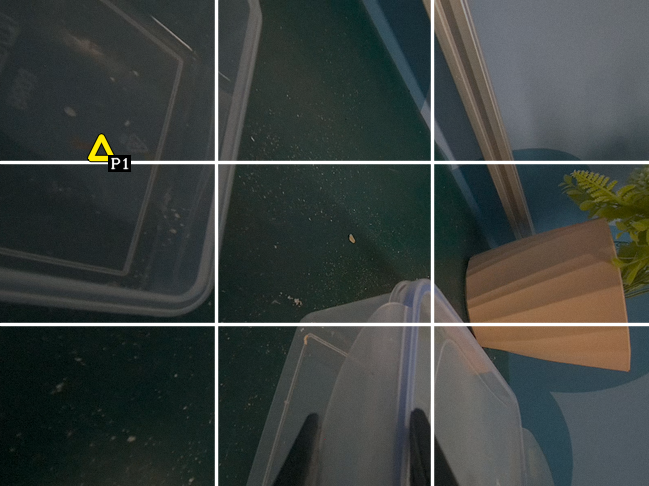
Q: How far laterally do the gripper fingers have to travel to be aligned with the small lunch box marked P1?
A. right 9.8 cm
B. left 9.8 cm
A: B
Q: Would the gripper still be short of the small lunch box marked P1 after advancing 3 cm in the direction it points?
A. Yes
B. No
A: A
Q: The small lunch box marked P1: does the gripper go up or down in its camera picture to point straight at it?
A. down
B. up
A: B
